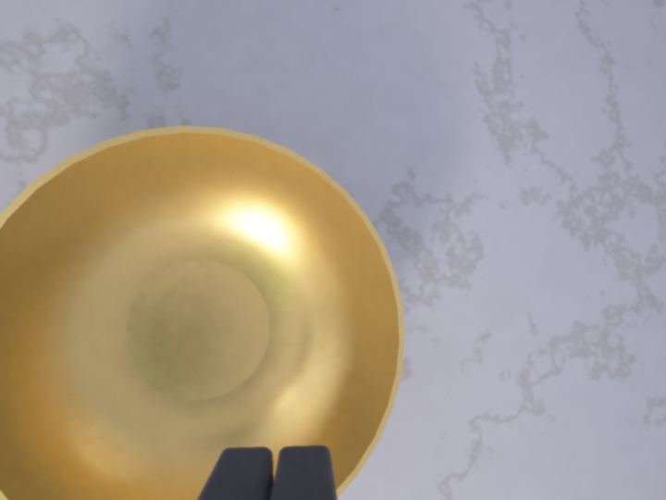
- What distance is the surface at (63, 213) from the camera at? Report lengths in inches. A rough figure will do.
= 8
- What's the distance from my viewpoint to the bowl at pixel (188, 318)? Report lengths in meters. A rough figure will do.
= 0.25
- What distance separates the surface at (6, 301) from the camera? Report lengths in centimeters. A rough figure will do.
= 20
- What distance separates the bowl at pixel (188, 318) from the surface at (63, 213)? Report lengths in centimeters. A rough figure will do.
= 8
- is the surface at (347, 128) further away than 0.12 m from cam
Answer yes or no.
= Yes.
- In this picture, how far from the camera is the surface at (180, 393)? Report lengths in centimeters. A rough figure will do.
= 25
